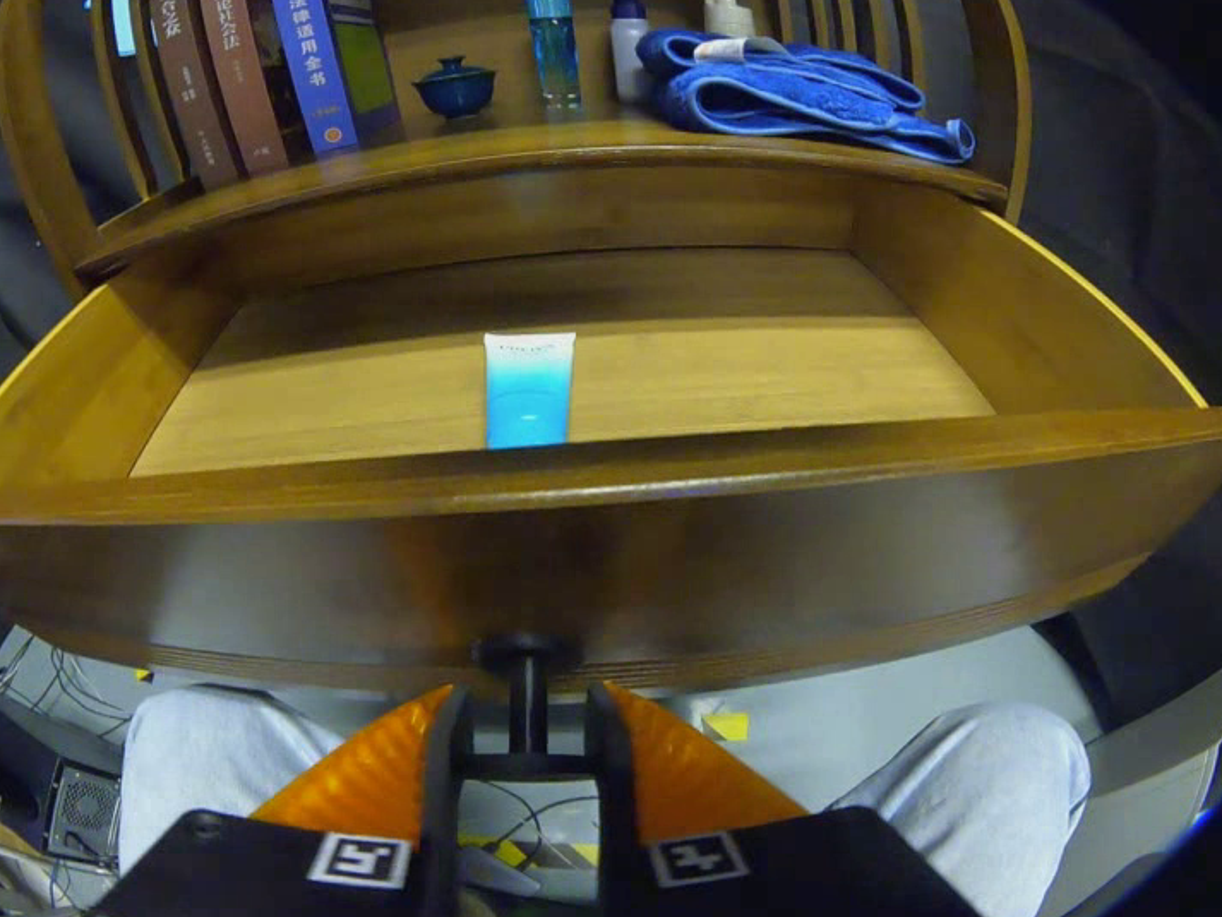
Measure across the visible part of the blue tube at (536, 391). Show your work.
Actual size ~ 4.0 cm
Endpoints: (485, 391), (569, 391)
Apparent size = 569 - 485 = 84 px
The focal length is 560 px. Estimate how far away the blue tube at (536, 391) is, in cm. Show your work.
Distance from the camera = focal length * actual size / apparent size = 560 * 4.0 / 84 = 26.7 cm
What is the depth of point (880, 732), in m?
0.724
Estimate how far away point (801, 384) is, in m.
0.254
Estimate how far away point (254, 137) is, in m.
0.329
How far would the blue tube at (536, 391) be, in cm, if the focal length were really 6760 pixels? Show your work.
Distance from the camera = focal length * actual size / apparent size = 6760 * 4.0 / 84 = 321.9 cm
